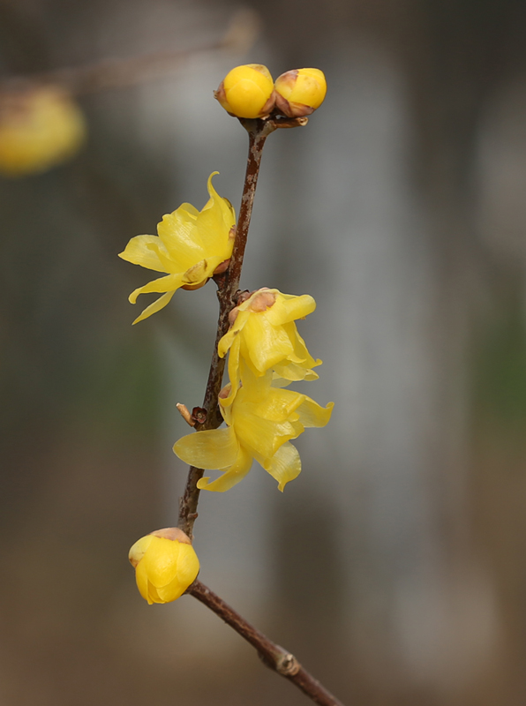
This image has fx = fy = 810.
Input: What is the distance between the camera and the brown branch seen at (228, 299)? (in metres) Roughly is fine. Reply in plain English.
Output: The distance between the lens and the brown branch seen at (228, 299) is 0.13m.
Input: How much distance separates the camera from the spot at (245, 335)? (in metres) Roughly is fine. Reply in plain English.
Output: From the lens, the spot at (245, 335) is about 0.12m away.
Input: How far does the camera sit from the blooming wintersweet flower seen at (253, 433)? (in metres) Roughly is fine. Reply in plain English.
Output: From where the picture was taken, the blooming wintersweet flower seen at (253, 433) is about 0.13m away.
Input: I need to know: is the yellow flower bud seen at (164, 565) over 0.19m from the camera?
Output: No.
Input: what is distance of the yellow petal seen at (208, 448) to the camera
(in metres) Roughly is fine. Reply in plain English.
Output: The yellow petal seen at (208, 448) appears at a camera distance of 0.13m.
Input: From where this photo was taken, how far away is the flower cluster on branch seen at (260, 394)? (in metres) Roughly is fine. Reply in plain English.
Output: The camera sees the flower cluster on branch seen at (260, 394) at a depth of 0.13m.
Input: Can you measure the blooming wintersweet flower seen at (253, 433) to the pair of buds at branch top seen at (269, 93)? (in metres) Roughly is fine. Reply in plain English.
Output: The blooming wintersweet flower seen at (253, 433) and the pair of buds at branch top seen at (269, 93) are 0.05m apart.
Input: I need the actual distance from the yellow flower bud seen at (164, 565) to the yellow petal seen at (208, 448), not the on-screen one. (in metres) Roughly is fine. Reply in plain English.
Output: The yellow petal seen at (208, 448) lies at a distance from the yellow flower bud seen at (164, 565) of about 0.02m.
